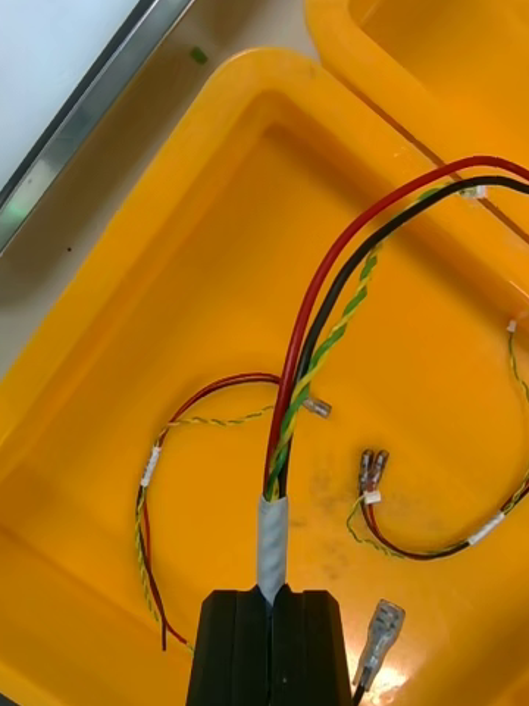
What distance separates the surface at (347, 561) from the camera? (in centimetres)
Its depth is about 32.3 centimetres.
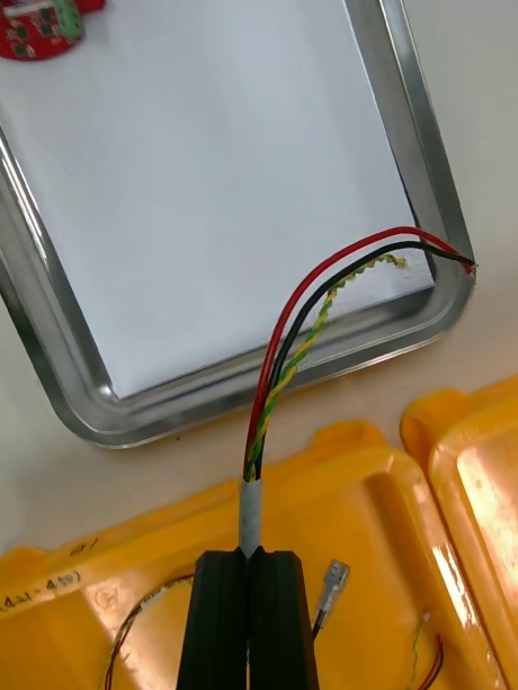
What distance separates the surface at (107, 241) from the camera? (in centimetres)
Its depth is about 27.2 centimetres.
